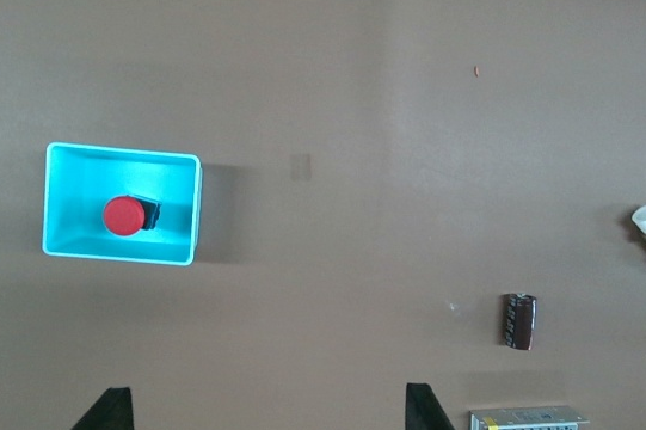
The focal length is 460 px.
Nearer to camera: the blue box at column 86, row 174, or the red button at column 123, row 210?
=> The red button
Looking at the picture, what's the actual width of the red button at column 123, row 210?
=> Approximately 38 millimetres
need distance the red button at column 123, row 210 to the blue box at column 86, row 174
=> Approximately 103 millimetres
